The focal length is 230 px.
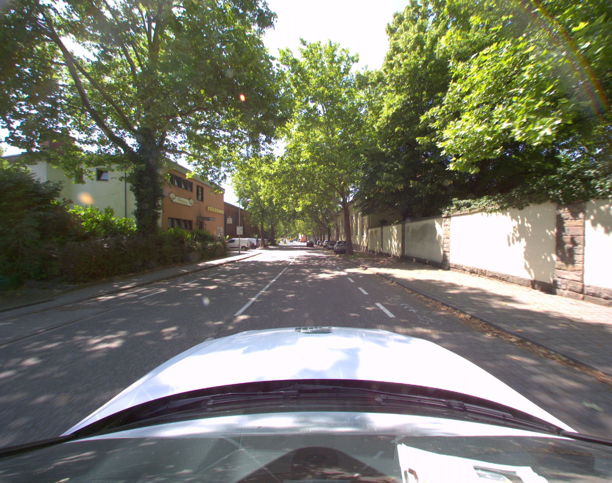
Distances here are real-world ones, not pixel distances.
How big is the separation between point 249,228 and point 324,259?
37.0 metres

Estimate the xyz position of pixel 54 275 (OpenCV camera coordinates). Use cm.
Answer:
(-854, 118, 765)

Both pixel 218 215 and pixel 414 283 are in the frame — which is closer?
pixel 414 283

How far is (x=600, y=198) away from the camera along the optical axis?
4.90 meters

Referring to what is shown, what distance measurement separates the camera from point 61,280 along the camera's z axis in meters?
7.37

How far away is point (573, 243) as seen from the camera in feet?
17.7

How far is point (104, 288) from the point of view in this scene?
7.33m

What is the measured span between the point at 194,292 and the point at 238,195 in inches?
1442

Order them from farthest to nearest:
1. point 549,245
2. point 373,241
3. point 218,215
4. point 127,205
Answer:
point 218,215
point 373,241
point 127,205
point 549,245

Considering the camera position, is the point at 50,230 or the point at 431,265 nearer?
the point at 50,230

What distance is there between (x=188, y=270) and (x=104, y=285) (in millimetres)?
3931

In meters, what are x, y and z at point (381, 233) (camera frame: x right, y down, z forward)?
(6.89, -0.67, 22.23)

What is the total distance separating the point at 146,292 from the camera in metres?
6.81

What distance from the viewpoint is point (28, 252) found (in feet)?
24.7

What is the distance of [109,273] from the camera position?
862 centimetres

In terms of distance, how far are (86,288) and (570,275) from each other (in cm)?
1345

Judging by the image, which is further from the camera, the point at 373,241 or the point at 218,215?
the point at 218,215

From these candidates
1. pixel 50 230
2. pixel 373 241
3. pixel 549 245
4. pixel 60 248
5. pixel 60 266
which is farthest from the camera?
pixel 373 241

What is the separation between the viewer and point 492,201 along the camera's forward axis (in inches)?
317

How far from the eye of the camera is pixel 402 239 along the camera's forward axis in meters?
16.8

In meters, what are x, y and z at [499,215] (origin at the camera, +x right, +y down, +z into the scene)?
(6.38, -0.82, 7.72)

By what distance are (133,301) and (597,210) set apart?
11035 millimetres

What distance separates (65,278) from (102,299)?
8.94 feet
